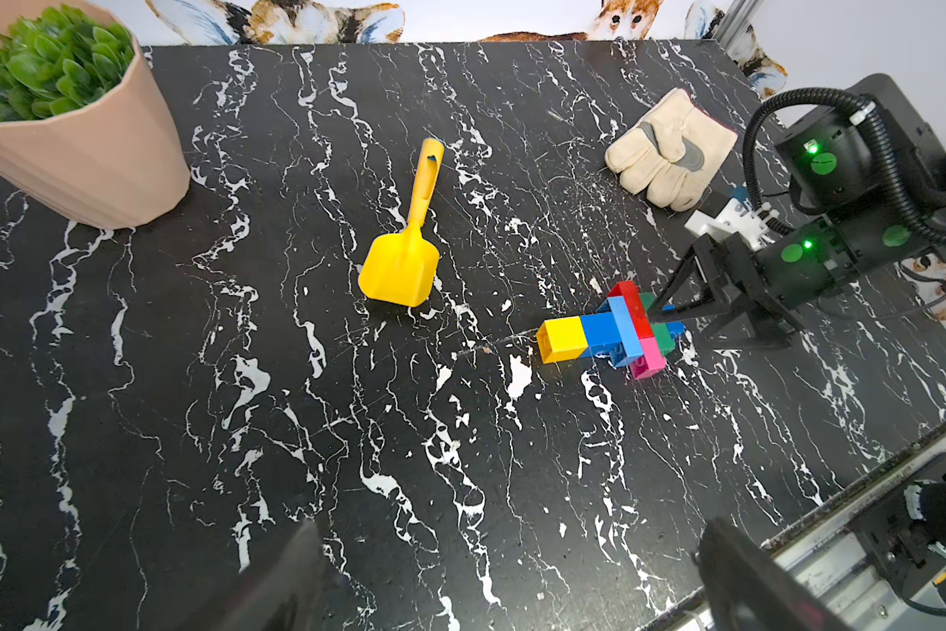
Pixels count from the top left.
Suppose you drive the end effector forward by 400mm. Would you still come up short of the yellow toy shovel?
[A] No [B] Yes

A

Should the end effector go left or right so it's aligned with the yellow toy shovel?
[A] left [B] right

A

